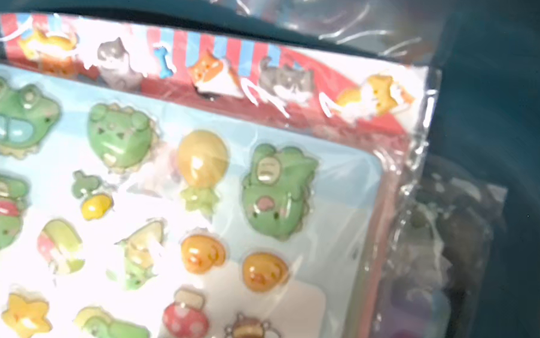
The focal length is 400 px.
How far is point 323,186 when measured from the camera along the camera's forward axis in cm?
8.8

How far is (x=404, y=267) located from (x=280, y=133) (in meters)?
0.043

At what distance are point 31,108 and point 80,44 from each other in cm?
1.8

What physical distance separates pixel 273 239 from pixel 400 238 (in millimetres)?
31

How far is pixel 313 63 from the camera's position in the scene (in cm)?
8.6

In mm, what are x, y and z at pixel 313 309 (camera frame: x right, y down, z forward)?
(9, 29, 91)

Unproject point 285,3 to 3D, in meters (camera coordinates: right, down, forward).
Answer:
(0.003, -0.033, 0.085)

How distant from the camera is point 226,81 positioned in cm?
8.5

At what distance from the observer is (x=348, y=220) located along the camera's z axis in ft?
0.290

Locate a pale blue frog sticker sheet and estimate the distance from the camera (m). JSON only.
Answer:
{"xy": [131, 237], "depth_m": 0.091}

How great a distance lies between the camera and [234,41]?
8.3cm

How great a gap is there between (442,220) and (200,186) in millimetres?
58

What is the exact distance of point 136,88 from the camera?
0.288 ft

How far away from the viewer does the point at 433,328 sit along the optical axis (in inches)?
3.80

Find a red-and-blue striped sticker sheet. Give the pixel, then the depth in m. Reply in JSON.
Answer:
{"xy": [223, 62], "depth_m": 0.084}

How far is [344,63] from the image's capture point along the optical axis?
0.279 feet
